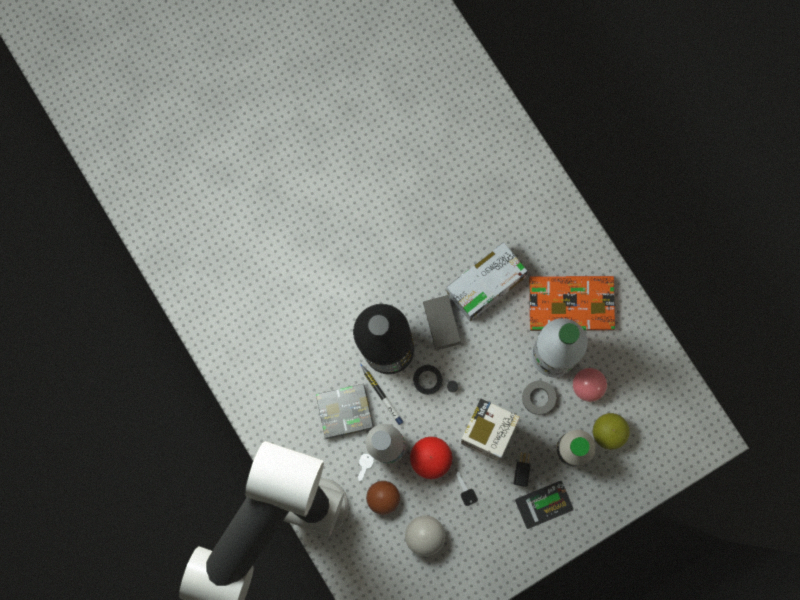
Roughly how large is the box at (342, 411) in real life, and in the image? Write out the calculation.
Actual size ~ 8.3 cm
Endpoints: (320, 416), (368, 406)
Apparent size = sqrt((368 - 320)**2 + (416 - 406)**2) = 49 px
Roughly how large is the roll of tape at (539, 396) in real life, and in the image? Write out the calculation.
Actual size ~ 5.6 cm
Endpoints: (527, 409), (550, 385)
Apparent size = sqrt((550 - 527)**2 + (409 - 385)**2) = 33 px
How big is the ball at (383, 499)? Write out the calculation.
Actual size ~ 5.4 cm
Endpoints: (383, 481), (383, 514)
Apparent size = 514 - 481 = 33 px
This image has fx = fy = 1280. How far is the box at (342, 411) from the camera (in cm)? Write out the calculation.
Distance = focal length * actual size / apparent size = 1280 * 8.3 / 49 = 216.8 cm
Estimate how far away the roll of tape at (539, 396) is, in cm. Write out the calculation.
Distance = focal length * actual size / apparent size = 1280 * 5.6 / 33 = 217.2 cm
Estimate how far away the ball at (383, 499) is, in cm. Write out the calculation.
Distance = focal length * actual size / apparent size = 1280 * 5.4 / 33 = 209.5 cm
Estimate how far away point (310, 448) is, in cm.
218.2
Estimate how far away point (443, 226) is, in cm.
223.1
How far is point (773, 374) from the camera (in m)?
2.959
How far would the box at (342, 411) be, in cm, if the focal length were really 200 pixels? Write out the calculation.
Distance = focal length * actual size / apparent size = 200 * 8.3 / 49 = 33.9 cm
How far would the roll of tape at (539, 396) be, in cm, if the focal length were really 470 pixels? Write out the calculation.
Distance = focal length * actual size / apparent size = 470 * 5.6 / 33 = 79.8 cm
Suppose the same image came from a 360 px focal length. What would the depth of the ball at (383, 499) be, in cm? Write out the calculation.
Distance = focal length * actual size / apparent size = 360 * 5.4 / 33 = 58.9 cm
